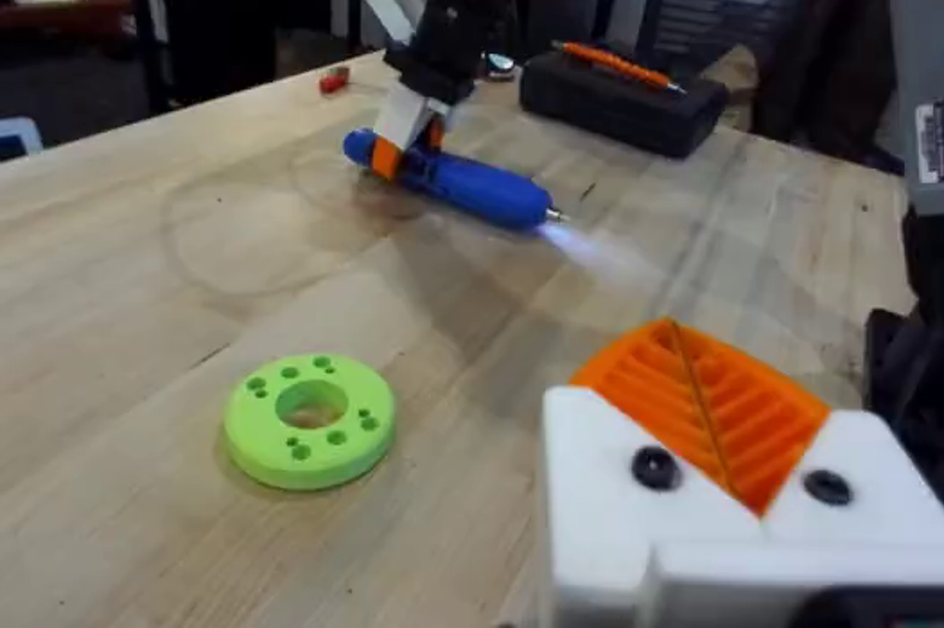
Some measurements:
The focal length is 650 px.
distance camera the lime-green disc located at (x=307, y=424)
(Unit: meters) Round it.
0.37 meters.

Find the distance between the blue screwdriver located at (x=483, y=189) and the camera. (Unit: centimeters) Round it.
58 centimeters.

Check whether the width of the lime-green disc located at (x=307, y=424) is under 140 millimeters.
Yes.

